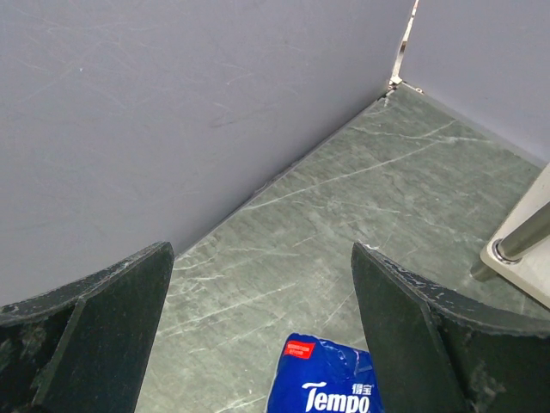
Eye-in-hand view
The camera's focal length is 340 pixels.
[INFO] camera-nearest of the shelf post seen at (524, 242) and the blue roll seen at (331, 382): the blue roll
[INFO] the spot at (66, 42) camera distance: 8.7 in
[INFO] camera range to the spot at (378, 127): 21.8 in
[INFO] the spot at (440, 387) depth: 3.0 in
[INFO] the spot at (100, 377) distance to camera: 3.3 in
[INFO] the spot at (51, 141)-the spot at (230, 392) closer to camera: the spot at (51, 141)
